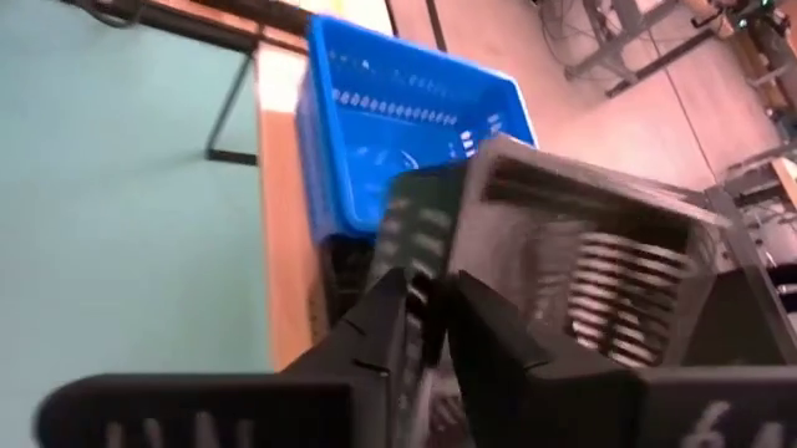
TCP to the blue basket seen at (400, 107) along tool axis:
188 mm
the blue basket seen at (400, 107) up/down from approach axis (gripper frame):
33 mm up
